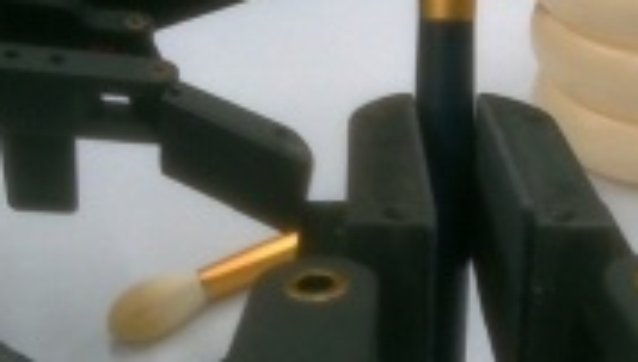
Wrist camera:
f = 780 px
Query: How far would I have to move to get from the surface at column 234, row 245 to the surface at column 256, row 8 in a straight line?
Result: Roughly 20.9 centimeters.
Query: How far back from the lens is the surface at column 593, row 134?
Result: Roughly 29.7 centimeters.
Query: Find the distance between the surface at column 184, row 216 and the camera.
Result: The depth is 34.8 centimeters.
Query: ok so the surface at column 528, row 234 and the surface at column 256, row 8, which one is further away from the camera in this shot
Result: The surface at column 256, row 8, I'd say.
